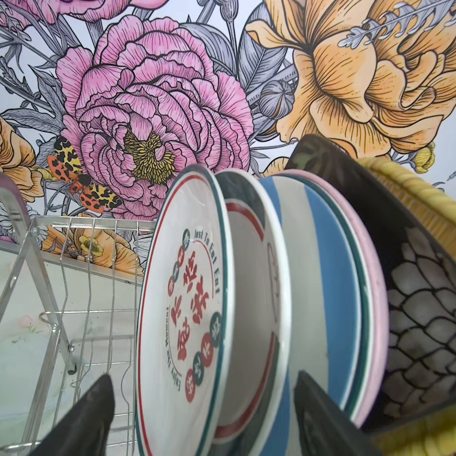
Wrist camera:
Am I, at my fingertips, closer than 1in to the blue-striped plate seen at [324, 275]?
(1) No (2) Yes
1
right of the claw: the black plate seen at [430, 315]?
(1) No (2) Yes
2
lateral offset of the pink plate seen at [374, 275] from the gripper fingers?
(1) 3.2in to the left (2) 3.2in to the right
2
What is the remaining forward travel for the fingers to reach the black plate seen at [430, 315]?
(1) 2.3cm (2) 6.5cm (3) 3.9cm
3
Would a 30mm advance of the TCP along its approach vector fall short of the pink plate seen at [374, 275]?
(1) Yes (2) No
1
